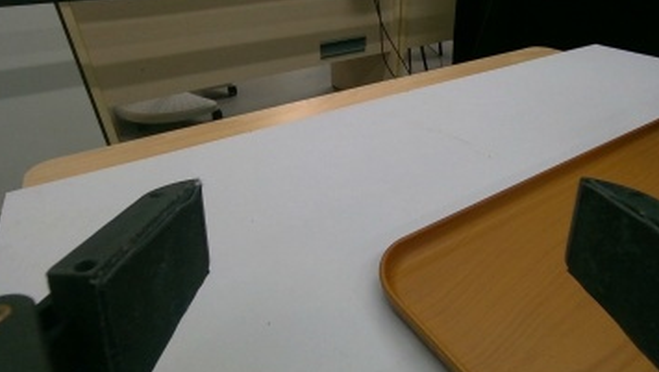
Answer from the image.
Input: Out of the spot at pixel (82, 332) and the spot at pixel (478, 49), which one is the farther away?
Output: The spot at pixel (478, 49).
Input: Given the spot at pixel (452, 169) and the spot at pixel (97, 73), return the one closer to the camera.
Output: The spot at pixel (452, 169).
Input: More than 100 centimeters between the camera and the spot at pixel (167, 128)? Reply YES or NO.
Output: YES.
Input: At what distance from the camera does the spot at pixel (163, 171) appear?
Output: 34.6 centimeters.
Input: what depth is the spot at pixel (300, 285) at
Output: 23.2 centimeters.
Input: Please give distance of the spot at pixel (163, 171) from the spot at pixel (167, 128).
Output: 160.3 centimeters.
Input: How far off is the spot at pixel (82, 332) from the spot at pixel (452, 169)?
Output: 30.4 centimeters.
